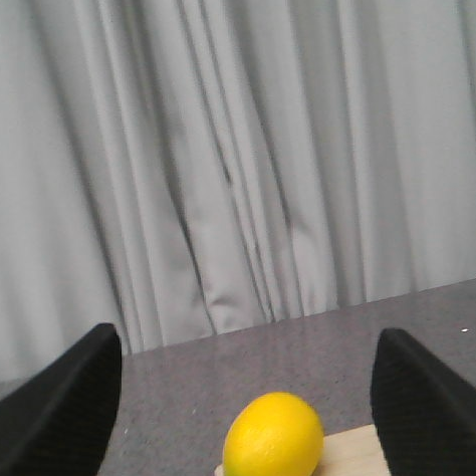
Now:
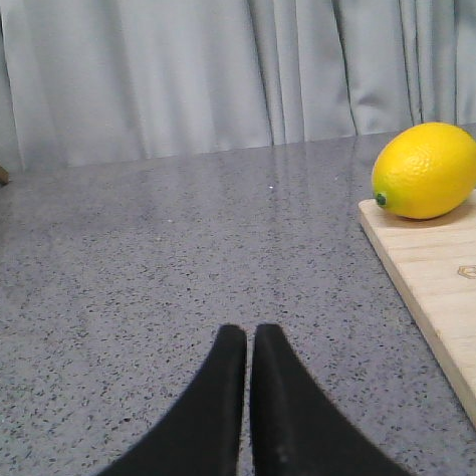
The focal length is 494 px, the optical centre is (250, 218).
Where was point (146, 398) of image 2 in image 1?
out of view
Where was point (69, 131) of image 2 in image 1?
out of view
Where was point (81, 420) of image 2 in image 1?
out of view
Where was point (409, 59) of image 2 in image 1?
[253, 264]
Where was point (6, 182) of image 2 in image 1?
out of view
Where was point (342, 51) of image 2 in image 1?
[193, 258]
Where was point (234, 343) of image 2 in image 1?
on the gripper
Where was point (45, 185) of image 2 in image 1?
out of view
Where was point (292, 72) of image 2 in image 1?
[145, 283]
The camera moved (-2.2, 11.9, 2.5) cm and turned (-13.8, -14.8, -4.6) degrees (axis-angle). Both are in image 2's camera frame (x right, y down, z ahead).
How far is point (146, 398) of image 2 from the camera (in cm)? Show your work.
Same point in image 1: out of view, so can't triangulate
Depth ≈ 25.2 cm
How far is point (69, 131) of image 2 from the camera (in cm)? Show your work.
Same point in image 1: out of view, so can't triangulate
Depth ≈ 72.0 cm
